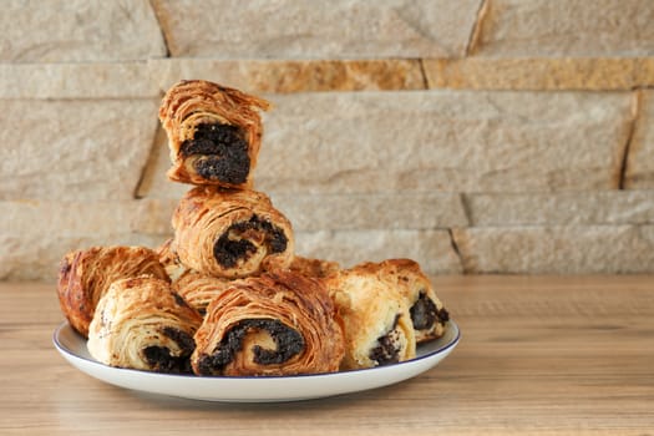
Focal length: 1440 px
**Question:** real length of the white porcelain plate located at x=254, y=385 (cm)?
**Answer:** about 20.6 centimeters

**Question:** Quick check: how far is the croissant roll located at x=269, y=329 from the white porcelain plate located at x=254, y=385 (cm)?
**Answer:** about 3.3 centimeters

